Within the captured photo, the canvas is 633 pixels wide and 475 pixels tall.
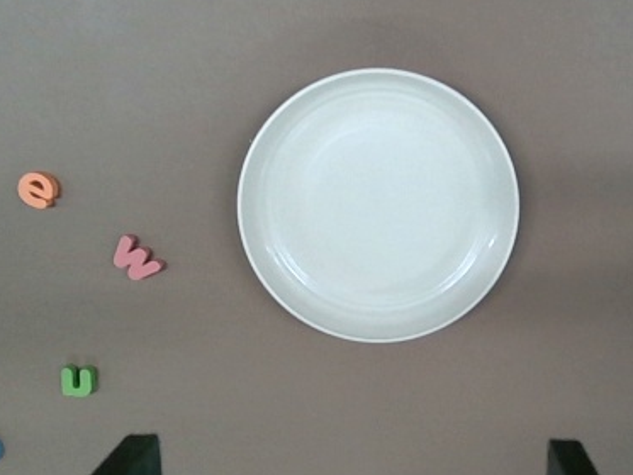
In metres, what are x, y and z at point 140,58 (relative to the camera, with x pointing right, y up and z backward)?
(-0.124, 0.128, -0.482)

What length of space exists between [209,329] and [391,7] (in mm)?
279

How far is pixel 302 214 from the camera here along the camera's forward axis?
19.23 inches

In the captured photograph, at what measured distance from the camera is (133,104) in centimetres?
49.1

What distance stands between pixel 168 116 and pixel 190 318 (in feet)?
0.510

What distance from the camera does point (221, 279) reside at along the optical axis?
517 mm

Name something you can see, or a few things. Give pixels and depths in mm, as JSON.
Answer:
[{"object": "beige plate", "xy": [379, 204], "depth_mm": 480}]

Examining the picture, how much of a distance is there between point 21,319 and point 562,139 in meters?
0.437

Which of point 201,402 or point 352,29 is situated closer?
point 352,29

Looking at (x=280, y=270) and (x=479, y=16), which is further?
(x=280, y=270)

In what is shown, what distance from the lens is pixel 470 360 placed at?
509 millimetres

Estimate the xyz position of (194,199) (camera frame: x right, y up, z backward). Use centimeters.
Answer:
(-8.9, 2.9, -50.3)

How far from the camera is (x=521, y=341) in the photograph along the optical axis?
500 mm

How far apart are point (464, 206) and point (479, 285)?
60 millimetres

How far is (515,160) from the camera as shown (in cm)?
46.5

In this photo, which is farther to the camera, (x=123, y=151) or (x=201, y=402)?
(x=201, y=402)

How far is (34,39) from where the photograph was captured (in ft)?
1.601

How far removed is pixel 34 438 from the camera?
0.573 m
